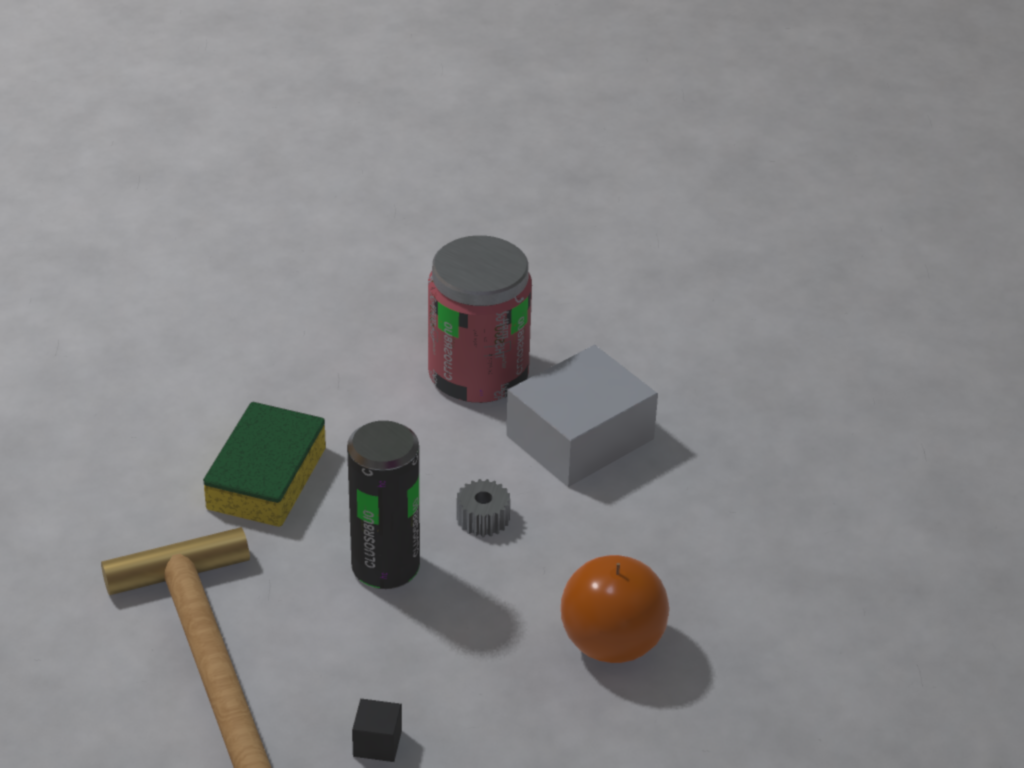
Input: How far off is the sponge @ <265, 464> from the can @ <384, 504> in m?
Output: 0.16 meters
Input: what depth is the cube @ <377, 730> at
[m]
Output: 1.52 meters
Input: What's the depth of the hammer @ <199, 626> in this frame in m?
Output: 1.60 meters
